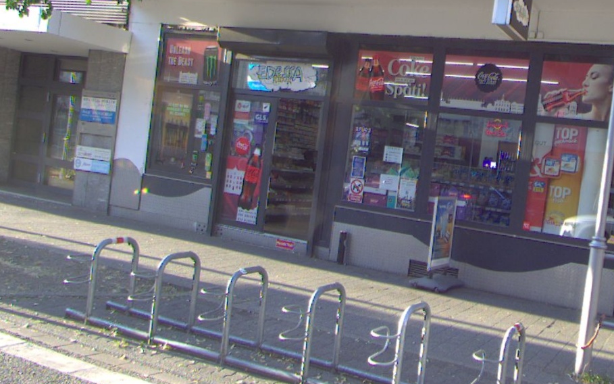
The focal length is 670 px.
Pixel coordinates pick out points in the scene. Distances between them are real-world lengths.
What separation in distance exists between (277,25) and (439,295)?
16.1 feet

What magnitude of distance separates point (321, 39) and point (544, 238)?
4.18 metres

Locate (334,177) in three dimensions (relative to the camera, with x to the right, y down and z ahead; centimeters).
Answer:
(42, -21, 1000)

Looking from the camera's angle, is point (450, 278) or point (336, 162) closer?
point (450, 278)

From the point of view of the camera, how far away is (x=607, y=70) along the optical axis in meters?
7.81

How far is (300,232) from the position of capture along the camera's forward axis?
1153cm

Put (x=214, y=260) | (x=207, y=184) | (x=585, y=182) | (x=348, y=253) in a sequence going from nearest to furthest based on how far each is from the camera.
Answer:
(x=585, y=182)
(x=214, y=260)
(x=348, y=253)
(x=207, y=184)

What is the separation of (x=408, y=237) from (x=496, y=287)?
144cm

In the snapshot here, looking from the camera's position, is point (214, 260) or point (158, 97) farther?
point (158, 97)

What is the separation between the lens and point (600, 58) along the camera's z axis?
783 cm

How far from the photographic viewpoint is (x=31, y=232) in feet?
33.3

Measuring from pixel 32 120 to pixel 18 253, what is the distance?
738 cm

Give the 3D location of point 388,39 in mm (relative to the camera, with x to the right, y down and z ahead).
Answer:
(1164, -2108, 9506)

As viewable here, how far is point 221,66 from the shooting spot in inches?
444

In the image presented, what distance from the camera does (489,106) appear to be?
28.4 ft

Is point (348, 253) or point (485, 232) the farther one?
point (348, 253)

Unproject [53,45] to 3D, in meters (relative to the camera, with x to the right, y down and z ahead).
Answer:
(-4.36, -2.49, 12.77)

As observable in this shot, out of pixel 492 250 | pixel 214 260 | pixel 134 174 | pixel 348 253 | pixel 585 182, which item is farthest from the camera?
pixel 134 174

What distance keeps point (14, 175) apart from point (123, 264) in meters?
8.19

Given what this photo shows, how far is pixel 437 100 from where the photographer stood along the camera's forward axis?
908 cm

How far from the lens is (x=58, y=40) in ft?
38.5

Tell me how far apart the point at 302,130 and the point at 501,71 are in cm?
806

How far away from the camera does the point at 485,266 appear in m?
8.63
